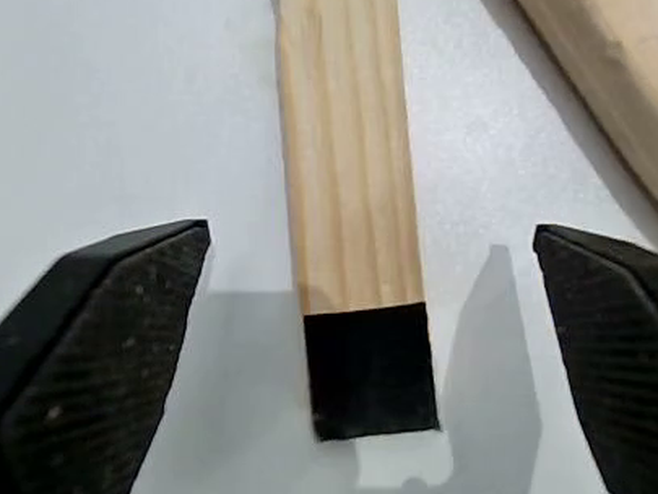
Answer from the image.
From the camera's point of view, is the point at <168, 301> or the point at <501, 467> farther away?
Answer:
point at <501, 467>
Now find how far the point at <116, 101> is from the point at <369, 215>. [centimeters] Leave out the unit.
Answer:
6.3
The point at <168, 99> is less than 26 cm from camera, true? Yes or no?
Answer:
yes
